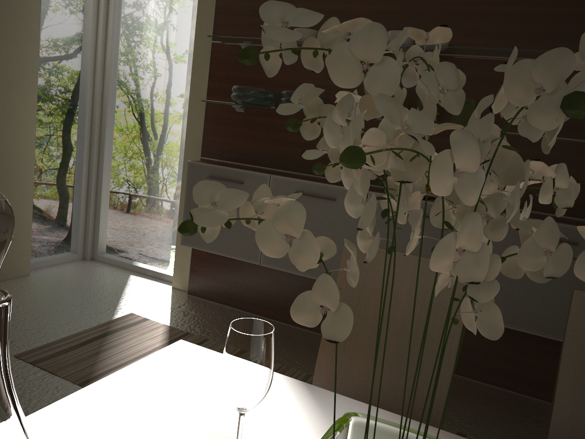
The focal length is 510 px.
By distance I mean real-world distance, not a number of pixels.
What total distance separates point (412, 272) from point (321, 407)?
0.52 m

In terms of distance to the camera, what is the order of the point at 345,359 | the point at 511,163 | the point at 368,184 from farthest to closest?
the point at 345,359 > the point at 511,163 > the point at 368,184

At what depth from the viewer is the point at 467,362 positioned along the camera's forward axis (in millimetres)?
3007

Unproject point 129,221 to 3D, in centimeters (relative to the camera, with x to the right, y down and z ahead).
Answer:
(-136, 2, 423)

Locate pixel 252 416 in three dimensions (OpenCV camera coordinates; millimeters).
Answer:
(-71, 353, 908)

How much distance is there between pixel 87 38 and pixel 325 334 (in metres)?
4.32

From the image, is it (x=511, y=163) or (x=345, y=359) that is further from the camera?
(x=345, y=359)

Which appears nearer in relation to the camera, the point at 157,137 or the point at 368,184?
the point at 368,184

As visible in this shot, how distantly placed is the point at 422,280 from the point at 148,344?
80.1 inches

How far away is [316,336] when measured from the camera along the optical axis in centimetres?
336

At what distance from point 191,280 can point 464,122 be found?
2.24 m

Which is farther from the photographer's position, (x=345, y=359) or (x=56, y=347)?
(x=56, y=347)

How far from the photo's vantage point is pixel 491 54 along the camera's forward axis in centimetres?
266

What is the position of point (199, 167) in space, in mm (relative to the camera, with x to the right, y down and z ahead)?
(-599, -337, 3270)

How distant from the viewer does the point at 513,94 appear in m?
0.25

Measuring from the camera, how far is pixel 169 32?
3870 mm

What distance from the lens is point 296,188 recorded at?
2992 mm

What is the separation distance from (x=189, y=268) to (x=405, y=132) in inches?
144

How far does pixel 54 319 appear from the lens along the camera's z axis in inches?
122

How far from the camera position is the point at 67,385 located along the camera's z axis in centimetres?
239

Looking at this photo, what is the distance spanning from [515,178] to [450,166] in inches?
4.4

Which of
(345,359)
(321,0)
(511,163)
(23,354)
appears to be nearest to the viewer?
(511,163)

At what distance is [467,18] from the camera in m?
2.82
